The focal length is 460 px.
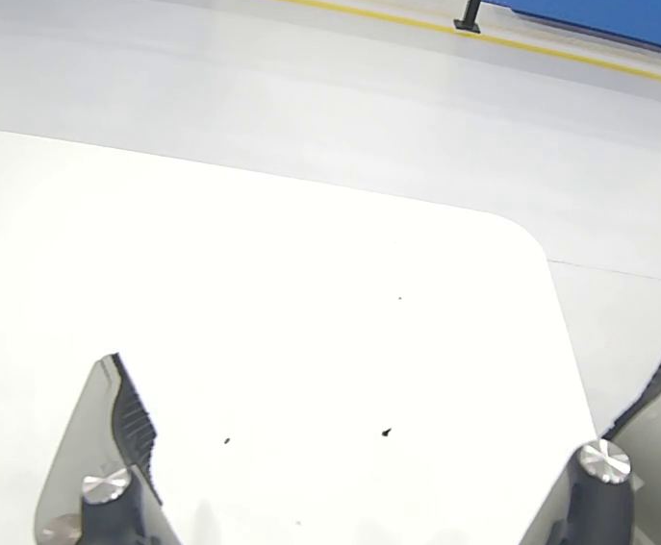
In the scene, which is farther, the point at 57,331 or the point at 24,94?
the point at 24,94

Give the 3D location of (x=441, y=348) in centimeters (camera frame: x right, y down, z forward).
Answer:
(7.4, 5.4, 31.4)

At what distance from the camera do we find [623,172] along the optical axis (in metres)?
1.76

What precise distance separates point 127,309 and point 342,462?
17.4 centimetres

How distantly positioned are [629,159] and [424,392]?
78.97 inches

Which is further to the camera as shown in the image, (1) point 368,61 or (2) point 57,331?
(1) point 368,61

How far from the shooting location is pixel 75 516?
8.0cm

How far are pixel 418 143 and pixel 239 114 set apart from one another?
63.9 cm

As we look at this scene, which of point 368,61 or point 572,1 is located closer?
point 368,61

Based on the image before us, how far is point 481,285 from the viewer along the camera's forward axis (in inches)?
14.31

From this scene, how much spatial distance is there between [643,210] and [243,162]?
1.41 meters

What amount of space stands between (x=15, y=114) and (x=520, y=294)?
1.78m

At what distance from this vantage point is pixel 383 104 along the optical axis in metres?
1.90

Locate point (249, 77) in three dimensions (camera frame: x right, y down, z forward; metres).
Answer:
(-0.322, -0.747, 1.927)

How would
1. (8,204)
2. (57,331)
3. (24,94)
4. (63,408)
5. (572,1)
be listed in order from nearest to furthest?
(63,408)
(57,331)
(8,204)
(24,94)
(572,1)

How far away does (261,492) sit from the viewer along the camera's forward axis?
0.23 meters

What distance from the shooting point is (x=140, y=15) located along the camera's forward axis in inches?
87.35

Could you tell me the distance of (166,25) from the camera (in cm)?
217.0

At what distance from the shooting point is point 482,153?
68.14 inches

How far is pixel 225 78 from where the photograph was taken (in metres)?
1.90

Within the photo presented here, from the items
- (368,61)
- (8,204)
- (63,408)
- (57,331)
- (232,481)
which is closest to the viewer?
(232,481)

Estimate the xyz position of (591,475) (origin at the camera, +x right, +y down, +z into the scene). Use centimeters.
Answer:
(4.5, 3.6, 7.3)

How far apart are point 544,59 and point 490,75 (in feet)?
1.52
